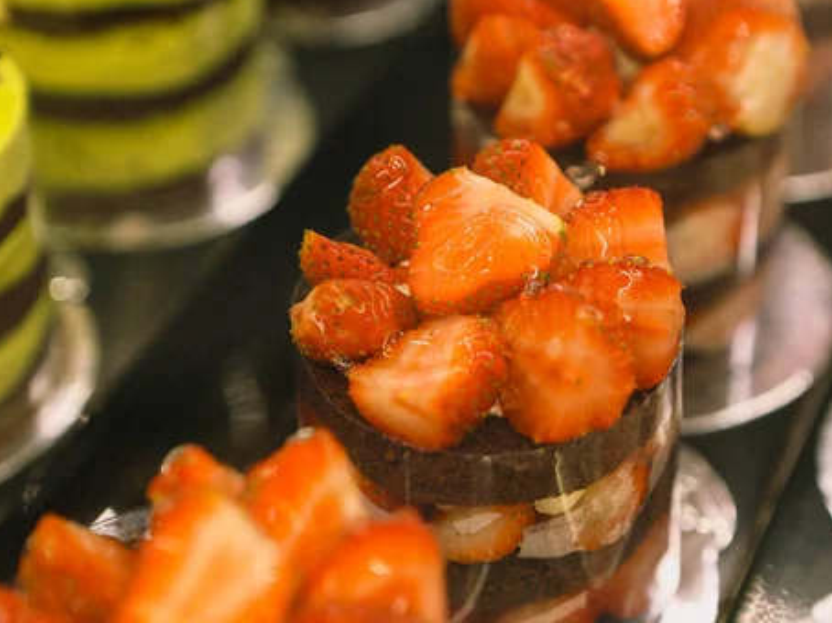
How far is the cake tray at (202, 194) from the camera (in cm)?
55.7
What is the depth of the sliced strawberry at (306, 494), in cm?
34.2
